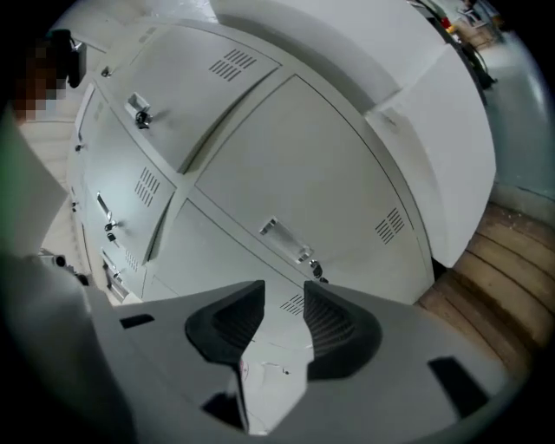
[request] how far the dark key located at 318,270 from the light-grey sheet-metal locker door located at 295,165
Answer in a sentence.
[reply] Taking depth into account, the dark key located at 318,270 and the light-grey sheet-metal locker door located at 295,165 are 220 millimetres apart.
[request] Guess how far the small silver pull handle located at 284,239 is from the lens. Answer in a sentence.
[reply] The depth of the small silver pull handle located at 284,239 is 250 millimetres.
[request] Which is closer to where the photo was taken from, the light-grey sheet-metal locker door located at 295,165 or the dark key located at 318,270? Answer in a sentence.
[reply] Of the light-grey sheet-metal locker door located at 295,165 and the dark key located at 318,270, the camera is closer to the light-grey sheet-metal locker door.
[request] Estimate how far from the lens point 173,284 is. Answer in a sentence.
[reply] In camera coordinates, point 173,284 has a depth of 286 millimetres.
